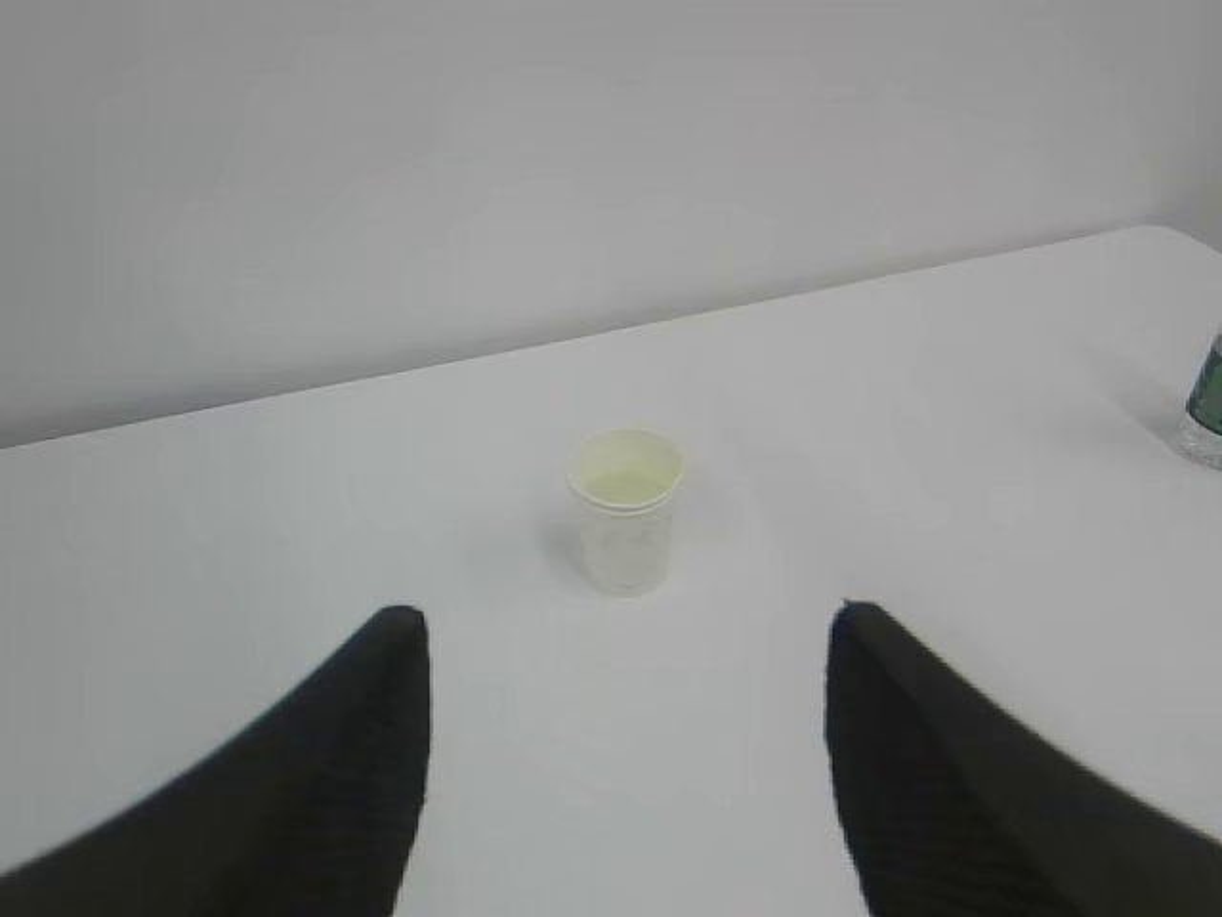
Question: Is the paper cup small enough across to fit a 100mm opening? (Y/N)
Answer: Y

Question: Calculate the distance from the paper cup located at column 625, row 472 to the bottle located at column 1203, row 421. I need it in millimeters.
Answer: roughly 412mm

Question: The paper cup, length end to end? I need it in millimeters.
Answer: roughly 104mm

